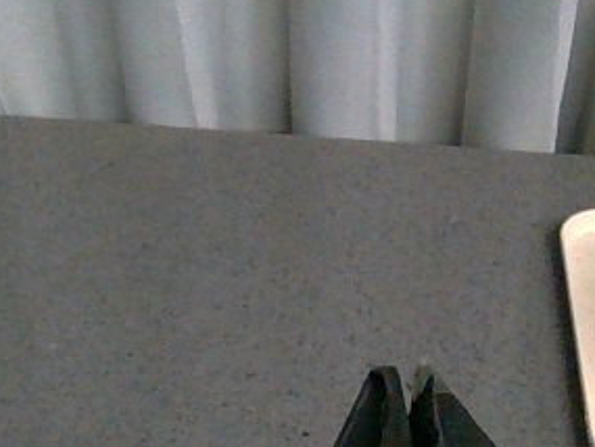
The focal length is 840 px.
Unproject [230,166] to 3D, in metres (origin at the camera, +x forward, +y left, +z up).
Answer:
(0.616, 0.049, 0.042)

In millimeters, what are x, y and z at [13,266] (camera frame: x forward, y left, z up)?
(507, 171, -26)

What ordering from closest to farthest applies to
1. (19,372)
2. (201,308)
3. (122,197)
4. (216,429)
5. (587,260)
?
(216,429), (19,372), (201,308), (587,260), (122,197)

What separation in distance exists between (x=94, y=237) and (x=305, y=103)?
197 mm

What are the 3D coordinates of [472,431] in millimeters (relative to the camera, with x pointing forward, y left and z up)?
(86, -18, -21)

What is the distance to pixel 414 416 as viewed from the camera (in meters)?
0.09

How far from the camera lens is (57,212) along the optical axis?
560 millimetres

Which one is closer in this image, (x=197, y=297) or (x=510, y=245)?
(x=197, y=297)

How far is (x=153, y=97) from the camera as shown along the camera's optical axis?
0.65 metres

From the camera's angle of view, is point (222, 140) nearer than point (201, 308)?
No

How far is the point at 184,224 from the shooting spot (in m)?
0.55

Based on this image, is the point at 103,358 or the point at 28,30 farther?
the point at 28,30

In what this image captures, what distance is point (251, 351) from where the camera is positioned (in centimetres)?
44.0

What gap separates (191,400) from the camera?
0.41 m

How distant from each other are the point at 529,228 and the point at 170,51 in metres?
0.29

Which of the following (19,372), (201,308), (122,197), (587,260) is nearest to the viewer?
(19,372)

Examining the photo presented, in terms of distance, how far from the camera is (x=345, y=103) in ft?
2.04

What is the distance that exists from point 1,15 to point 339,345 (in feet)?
1.22

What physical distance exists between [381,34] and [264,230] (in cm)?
16.8

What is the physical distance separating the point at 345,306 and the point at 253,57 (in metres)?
0.25

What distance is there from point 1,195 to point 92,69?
147 mm

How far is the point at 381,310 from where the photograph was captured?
0.47 meters

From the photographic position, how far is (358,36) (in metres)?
0.59
